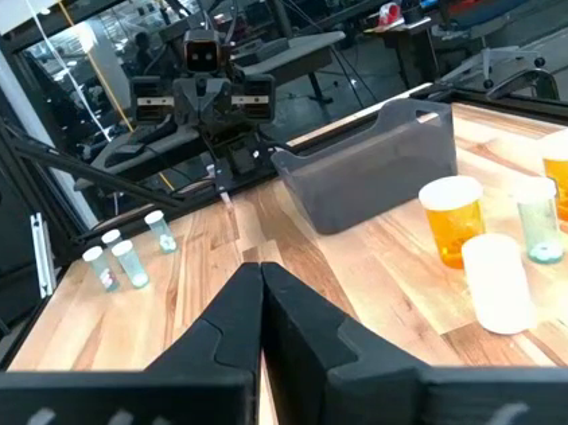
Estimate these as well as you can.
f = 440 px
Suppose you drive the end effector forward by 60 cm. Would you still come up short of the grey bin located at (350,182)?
no
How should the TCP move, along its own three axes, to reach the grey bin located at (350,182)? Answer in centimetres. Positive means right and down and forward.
(+12, +9, +35)
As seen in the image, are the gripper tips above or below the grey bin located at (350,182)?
below
